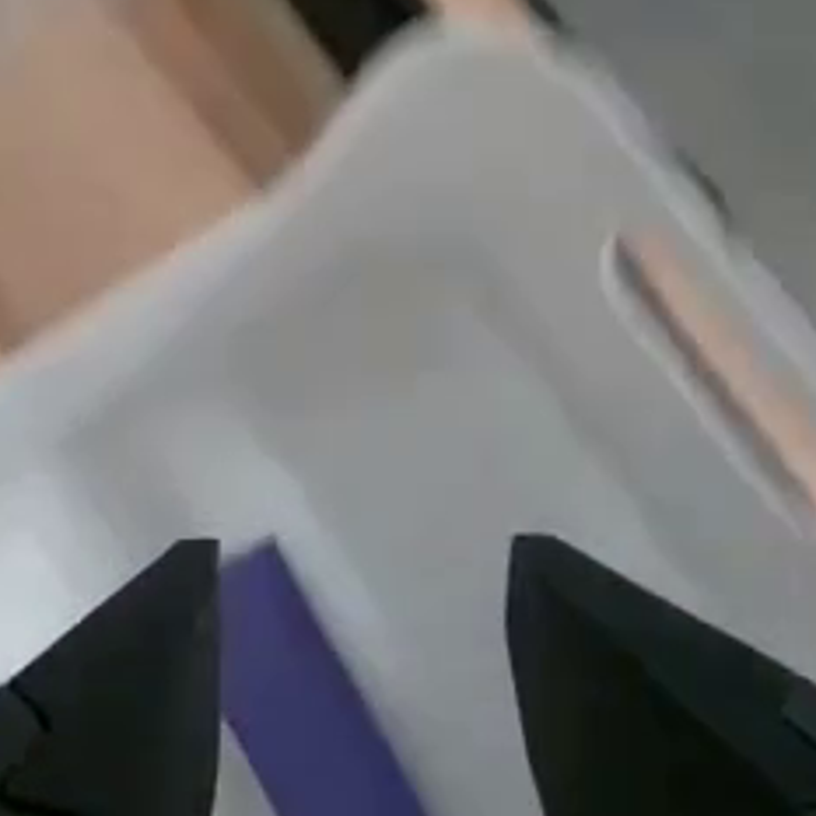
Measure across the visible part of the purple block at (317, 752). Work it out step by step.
Actual size ≈ 2.5 cm
Endpoints: (260, 785), (376, 720)
Apparent size = √((376 - 260)² + (785 - 720)²) = 133 px
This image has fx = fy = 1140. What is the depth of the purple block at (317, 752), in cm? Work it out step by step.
Depth = focal length · actual size / apparent size = 1140 · 2.5 / 133 = 21.4 cm
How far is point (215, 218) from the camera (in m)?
0.249
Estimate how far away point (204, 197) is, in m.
0.250
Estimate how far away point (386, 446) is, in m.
0.237
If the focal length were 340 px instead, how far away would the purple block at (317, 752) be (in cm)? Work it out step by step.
Depth = focal length · actual size / apparent size = 340 · 2.5 / 133 = 6.4 cm
